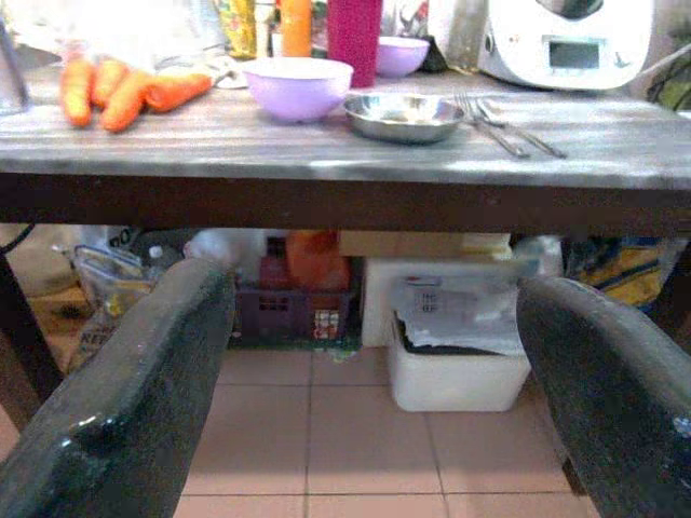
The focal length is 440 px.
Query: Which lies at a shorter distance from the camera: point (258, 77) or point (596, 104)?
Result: point (258, 77)
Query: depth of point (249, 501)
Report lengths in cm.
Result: 87.1
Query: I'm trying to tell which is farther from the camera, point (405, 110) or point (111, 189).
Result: point (405, 110)
